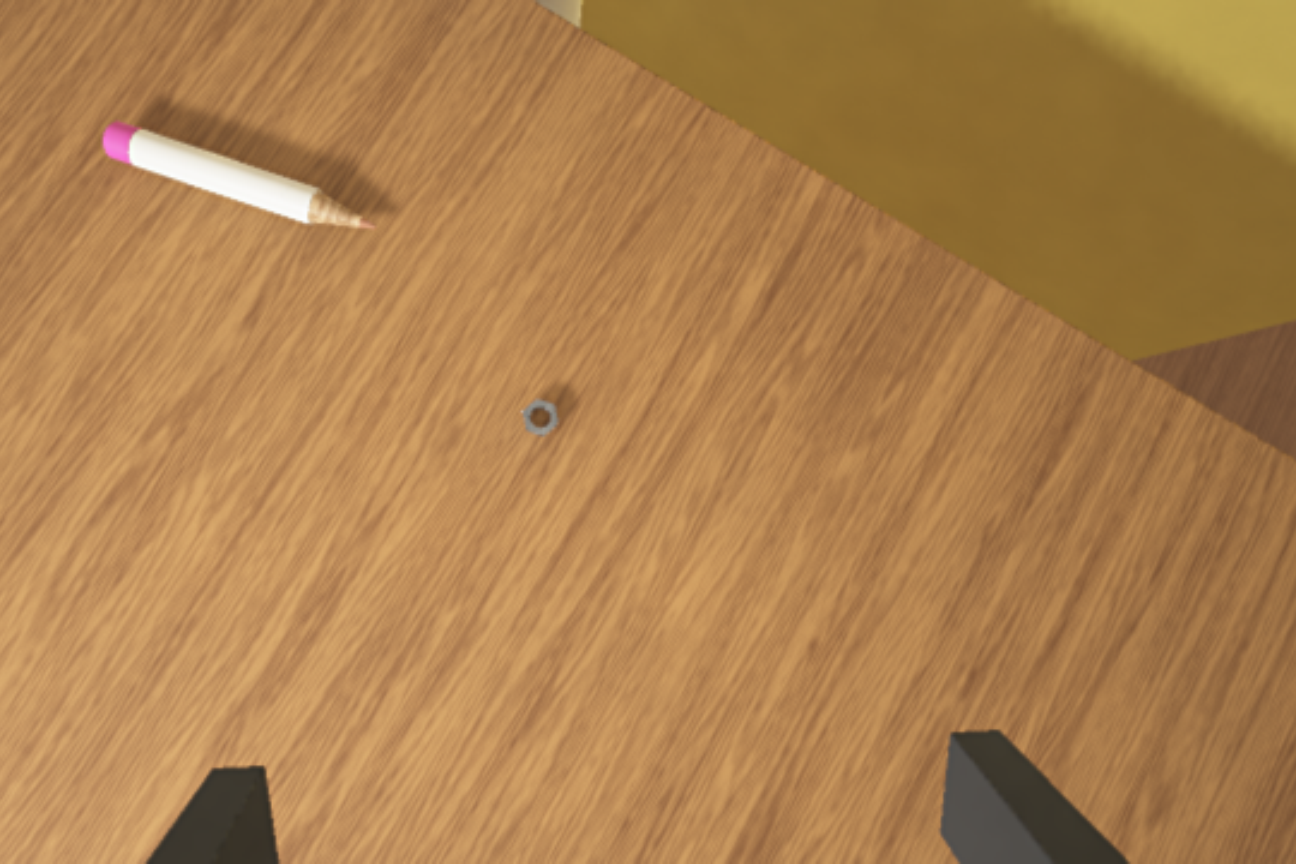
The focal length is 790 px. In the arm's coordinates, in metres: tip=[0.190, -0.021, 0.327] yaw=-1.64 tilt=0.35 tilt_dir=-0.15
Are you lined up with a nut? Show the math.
Nut: at (541, 430)
Going straight down, the gripper lands at: (560, 602)
Error right in the picture ≈ -0.007 m
Error up in the picture ≈ 0.085 m
Picture right, in the arm's axes = (cos(yaw), sin(yaw)) = (cos(-1.64), sin(-1.64)) = (-0.069, -0.998)
Picture up, in the arm's axes = (-sin(yaw), cos(yaw)) = (0.998, -0.069)
Move = error right * picture right + error up * picture up = -0.007 * (-0.069, -0.998) + 0.085 * (0.998, -0.069) = (0.085, 0.001) m
New position = tip + move = (0.190, -0.021) + (0.085, 0.001) = (0.275, -0.020) m
Length of the move = sqrt(0.085^2 + 0.001^2) = 0.085 m
Lined up (within 0.02 m)? 0.085 >= 0.02, so no
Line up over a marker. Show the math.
Marker: at (226, 176)
Going straight down, the gripper lands at: (560, 602)
Error right in the picture ≈ -0.154 m
Error up in the picture ≈ 0.211 m
Picture right, in the arm's axes = (cos(yaw), sin(yaw)) = (cos(-1.64), sin(-1.64)) = (-0.069, -0.998)
Picture up, in the arm's axes = (-sin(yaw), cos(yaw)) = (0.998, -0.069)
Move = error right * picture right + error up * picture up = -0.154 * (-0.069, -0.998) + 0.211 * (0.998, -0.069) = (0.221, 0.139) m
New position = tip + move = (0.190, -0.021) + (0.221, 0.139) = (0.411, 0.118) m
Length of the move = sqrt(0.221^2 + 0.139^2) = 0.261 m
Already lined up (within 0.02 m)? 0.261 >= 0.02, so no
